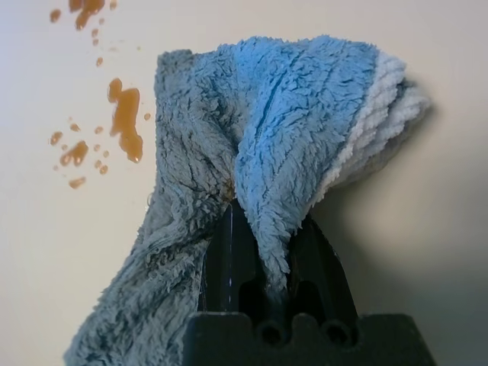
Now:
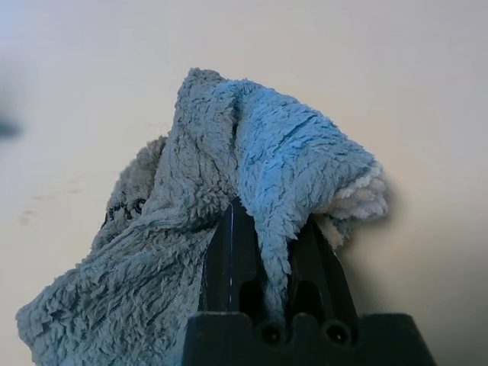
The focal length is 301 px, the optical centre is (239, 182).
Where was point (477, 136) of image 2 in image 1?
out of view
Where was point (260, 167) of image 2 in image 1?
moved
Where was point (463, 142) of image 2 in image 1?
out of view
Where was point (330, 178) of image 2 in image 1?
moved
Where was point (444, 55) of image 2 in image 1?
out of view
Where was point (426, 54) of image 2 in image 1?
out of view
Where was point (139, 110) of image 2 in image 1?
out of view
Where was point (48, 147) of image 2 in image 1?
out of view
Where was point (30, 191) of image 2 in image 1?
out of view
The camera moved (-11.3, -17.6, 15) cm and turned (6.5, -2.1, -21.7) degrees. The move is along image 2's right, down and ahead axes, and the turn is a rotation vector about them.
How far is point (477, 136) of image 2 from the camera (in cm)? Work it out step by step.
Same point in image 1: out of view, so can't triangulate
Depth by eye ~ 12.9 cm
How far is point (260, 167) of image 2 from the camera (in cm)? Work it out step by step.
Same point in image 1: it moved, so can't triangulate
Depth by eye ~ 10.2 cm
